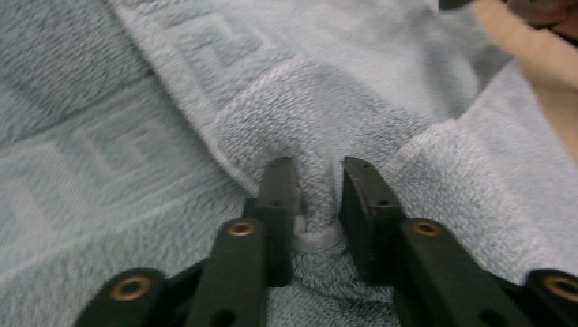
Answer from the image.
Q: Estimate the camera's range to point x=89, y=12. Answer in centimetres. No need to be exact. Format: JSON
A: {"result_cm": 14}
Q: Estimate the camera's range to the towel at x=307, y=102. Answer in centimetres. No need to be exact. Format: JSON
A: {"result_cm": 12}
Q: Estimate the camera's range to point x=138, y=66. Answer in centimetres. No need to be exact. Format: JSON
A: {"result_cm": 13}
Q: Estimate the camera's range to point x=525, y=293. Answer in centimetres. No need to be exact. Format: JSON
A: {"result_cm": 6}
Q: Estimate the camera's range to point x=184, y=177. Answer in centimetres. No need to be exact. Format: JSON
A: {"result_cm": 11}
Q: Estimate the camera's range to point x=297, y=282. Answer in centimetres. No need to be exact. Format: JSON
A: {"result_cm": 10}
